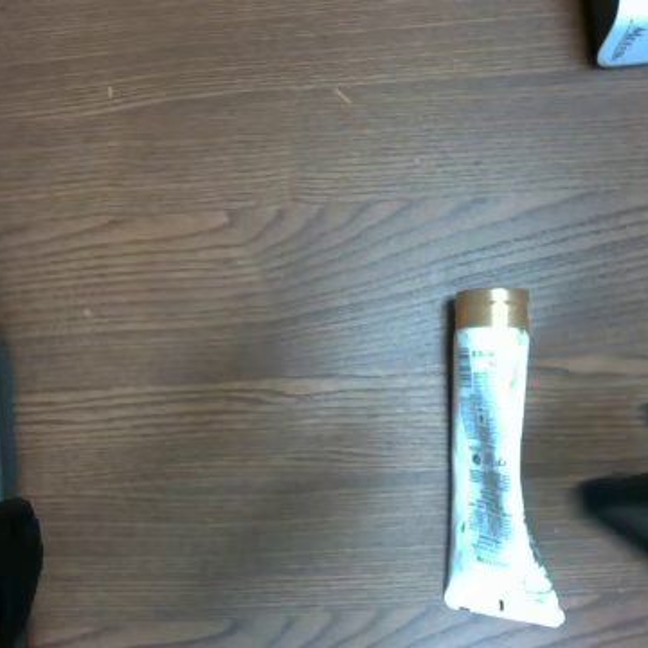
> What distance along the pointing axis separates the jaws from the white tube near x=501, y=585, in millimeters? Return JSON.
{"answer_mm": 184}
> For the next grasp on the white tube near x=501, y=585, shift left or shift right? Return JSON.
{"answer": "right"}
